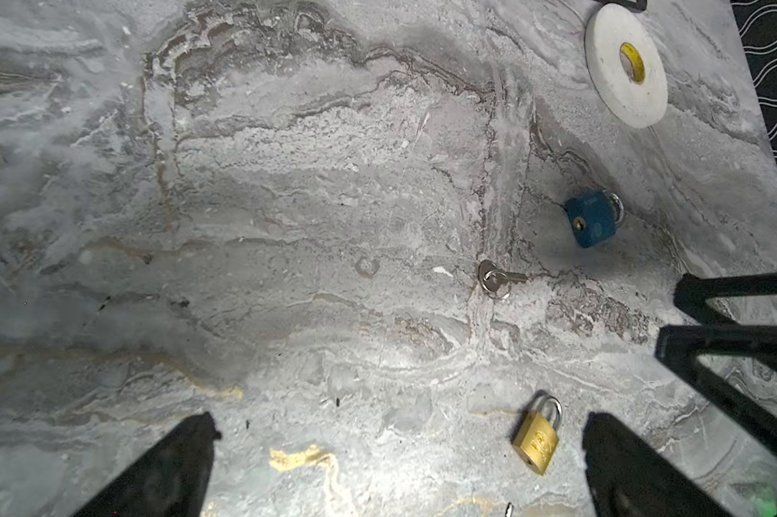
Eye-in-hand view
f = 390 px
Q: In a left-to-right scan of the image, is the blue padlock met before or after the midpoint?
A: after
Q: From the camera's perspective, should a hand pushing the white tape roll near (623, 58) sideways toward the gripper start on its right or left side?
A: right
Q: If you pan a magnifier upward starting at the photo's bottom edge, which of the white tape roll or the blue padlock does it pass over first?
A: the blue padlock
